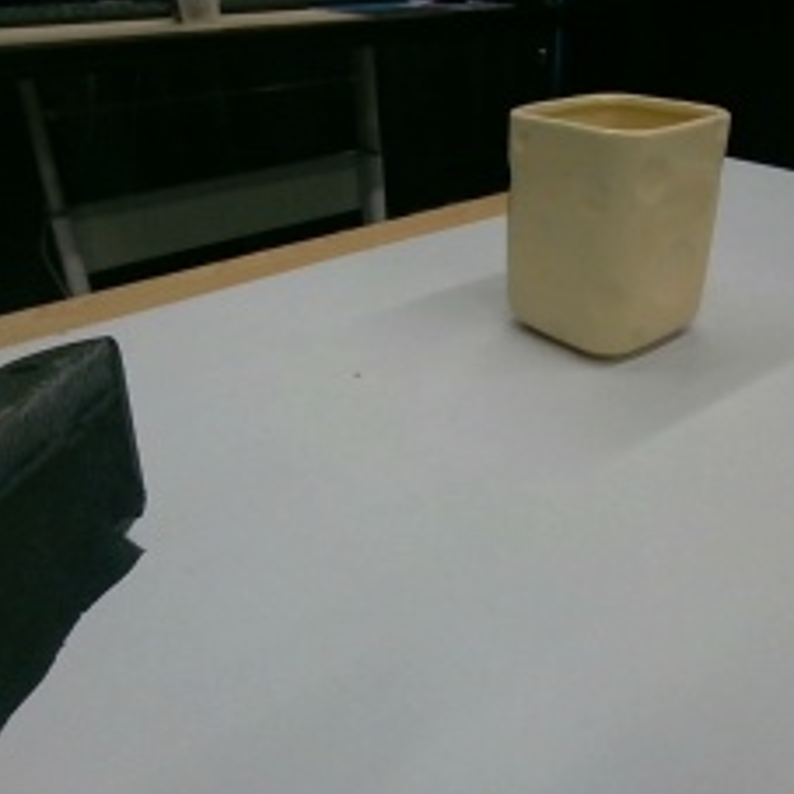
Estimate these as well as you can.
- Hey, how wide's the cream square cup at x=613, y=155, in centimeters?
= 9.7
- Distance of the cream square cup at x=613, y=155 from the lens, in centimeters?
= 31.7
